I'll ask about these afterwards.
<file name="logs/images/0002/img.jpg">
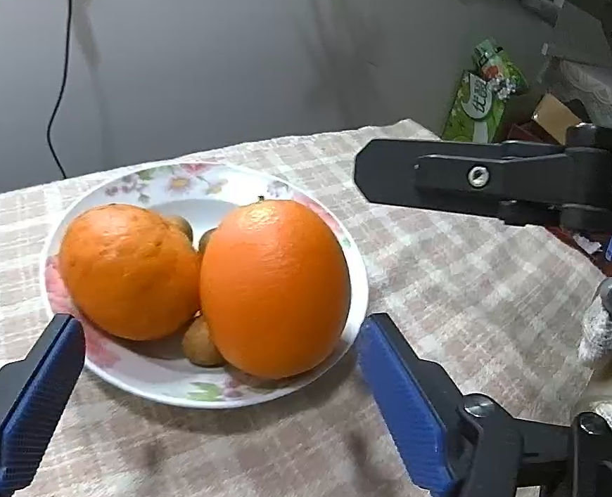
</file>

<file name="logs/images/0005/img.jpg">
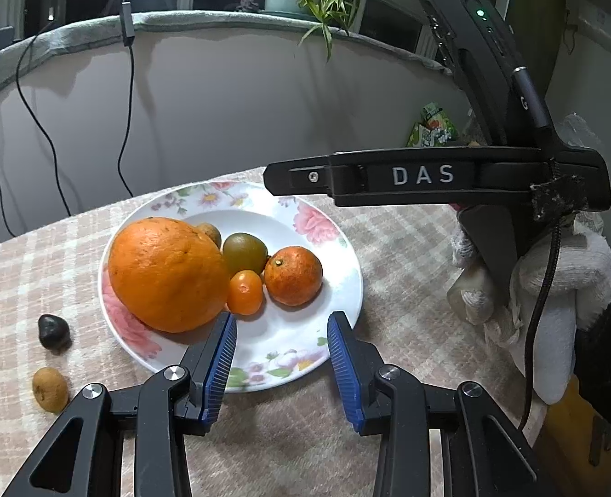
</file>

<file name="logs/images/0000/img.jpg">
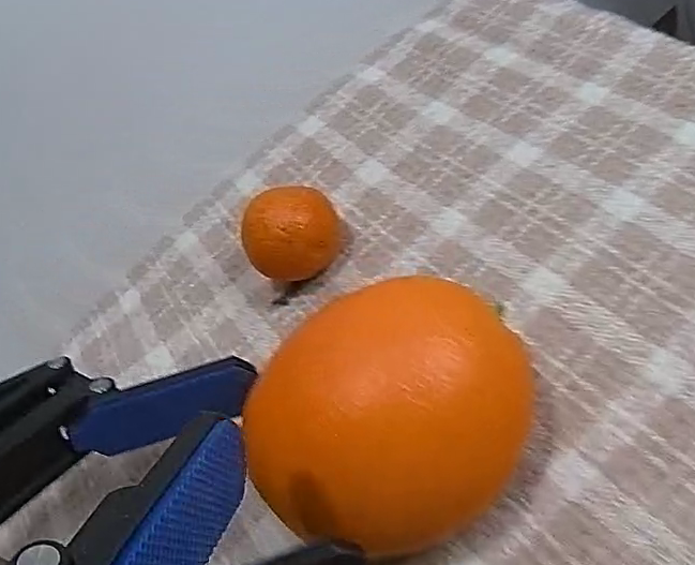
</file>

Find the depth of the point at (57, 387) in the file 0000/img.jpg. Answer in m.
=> About 0.196 metres.
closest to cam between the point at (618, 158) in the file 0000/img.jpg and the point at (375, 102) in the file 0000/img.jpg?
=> The point at (618, 158) in the file 0000/img.jpg.
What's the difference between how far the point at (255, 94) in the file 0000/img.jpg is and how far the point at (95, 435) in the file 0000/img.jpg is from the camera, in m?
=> About 0.128 metres.
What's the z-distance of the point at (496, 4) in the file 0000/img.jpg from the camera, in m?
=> About 0.289 metres.
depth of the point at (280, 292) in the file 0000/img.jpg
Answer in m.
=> About 0.257 metres.
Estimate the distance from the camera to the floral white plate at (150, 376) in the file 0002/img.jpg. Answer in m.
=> About 0.178 metres.
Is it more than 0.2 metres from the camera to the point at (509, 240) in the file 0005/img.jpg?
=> No.
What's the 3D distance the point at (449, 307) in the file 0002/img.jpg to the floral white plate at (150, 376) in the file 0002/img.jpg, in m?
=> About 0.199 metres.
